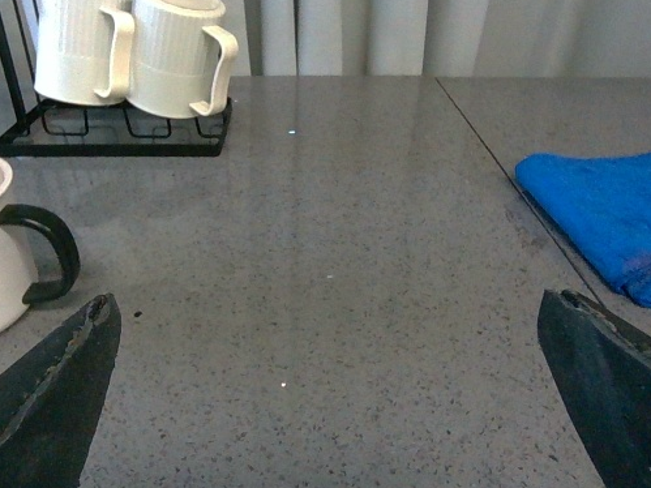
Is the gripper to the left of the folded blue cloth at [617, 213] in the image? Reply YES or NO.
YES
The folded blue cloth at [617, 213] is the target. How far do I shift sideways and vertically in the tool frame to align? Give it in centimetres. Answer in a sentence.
Aligning the claw with the folded blue cloth at [617, 213] in the end effector's frame takes 24.2 cm to the right and 13.3 cm down.
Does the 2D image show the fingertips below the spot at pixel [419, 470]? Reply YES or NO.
NO.
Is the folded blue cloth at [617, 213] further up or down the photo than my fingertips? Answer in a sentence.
In the photo, the folded blue cloth at [617, 213] appears further up.
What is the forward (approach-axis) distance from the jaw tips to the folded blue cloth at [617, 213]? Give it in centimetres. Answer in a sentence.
Moving straight along its axis, the tool tip reaches the level of the folded blue cloth at [617, 213] after 23.9 cm.
